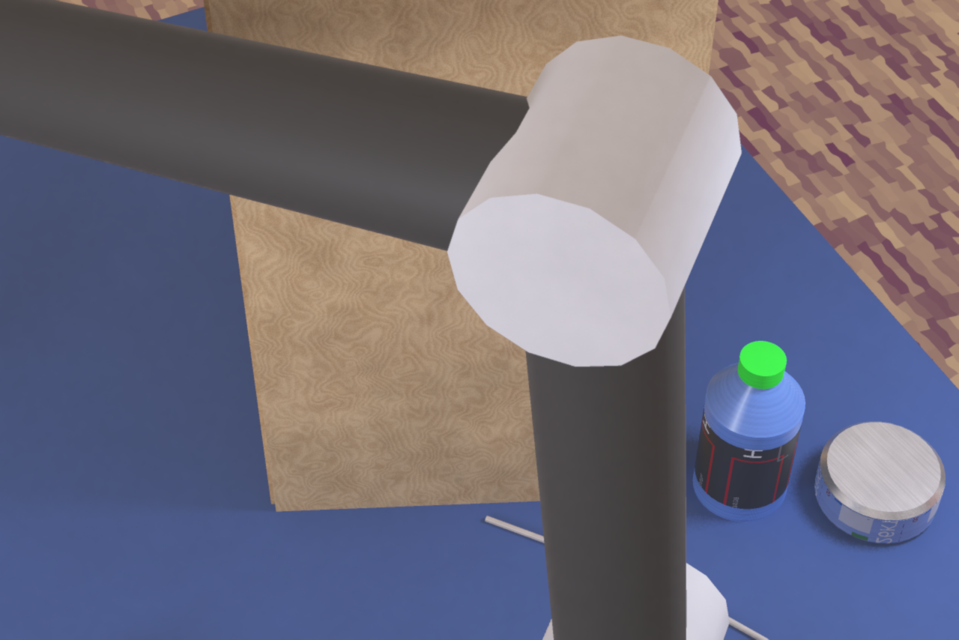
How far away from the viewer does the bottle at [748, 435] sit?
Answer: Around 116.8 centimetres.
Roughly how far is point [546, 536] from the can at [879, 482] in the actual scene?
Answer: Around 40.3 centimetres.
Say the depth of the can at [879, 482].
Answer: Around 121.7 centimetres.
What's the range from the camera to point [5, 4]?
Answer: Around 88.0 centimetres.
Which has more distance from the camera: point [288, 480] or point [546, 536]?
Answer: Point [288, 480].
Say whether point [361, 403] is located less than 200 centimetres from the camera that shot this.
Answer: Yes.
